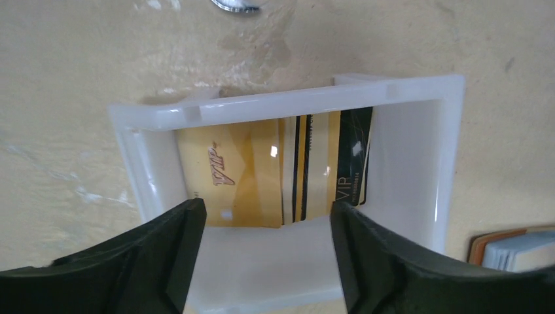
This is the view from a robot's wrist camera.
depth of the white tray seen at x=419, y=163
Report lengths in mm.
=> Approximately 162 mm.
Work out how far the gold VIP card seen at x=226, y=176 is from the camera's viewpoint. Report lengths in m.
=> It's about 0.206 m away.
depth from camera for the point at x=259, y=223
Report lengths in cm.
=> I'd estimate 21.6 cm.
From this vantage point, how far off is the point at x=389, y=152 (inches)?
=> I'd say 7.8 in.
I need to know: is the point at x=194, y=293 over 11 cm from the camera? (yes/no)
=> Yes
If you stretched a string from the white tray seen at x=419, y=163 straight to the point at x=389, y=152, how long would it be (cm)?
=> Best guess: 3.7 cm.
